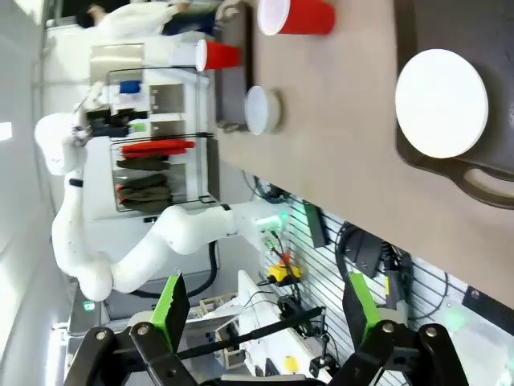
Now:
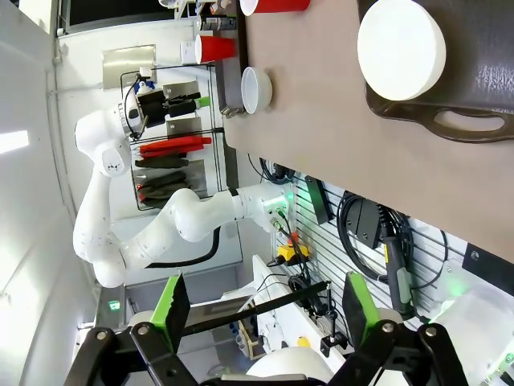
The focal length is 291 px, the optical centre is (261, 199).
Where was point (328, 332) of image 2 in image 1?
[318, 354]
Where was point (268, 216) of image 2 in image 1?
[260, 235]
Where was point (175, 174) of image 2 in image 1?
[156, 176]
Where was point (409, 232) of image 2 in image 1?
[411, 265]
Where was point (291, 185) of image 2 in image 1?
[285, 205]
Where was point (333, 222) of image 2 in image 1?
[330, 247]
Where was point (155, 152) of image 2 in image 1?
[137, 153]
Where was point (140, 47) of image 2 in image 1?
[129, 45]
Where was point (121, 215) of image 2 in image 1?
[99, 216]
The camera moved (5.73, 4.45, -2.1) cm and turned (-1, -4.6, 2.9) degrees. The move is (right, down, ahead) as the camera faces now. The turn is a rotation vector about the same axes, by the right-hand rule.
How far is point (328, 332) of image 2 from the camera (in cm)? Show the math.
Same point in image 1: (318, 354)
Lens distortion: too large to triangulate
Estimated depth ≈ 84.7 cm
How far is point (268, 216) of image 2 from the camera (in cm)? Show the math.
Same point in image 1: (260, 235)
Lens distortion: small
Without the rotation = (260, 235) rotated by (1, 4.6, -2.9) degrees = (285, 229)
Parallax in x = 285 − 268 = 17 px
Pixels from centre = 285 − 261 = 24 px
Depth = (focal length × move right − pixels from centre × move ahead) ÷ parallax = (291 × 5.73 − 24 × (-2.1)) ÷ 17 = (1667.43 − (-50.4)) ÷ 17 = 1717.83 ÷ 17 = 101.0 cm
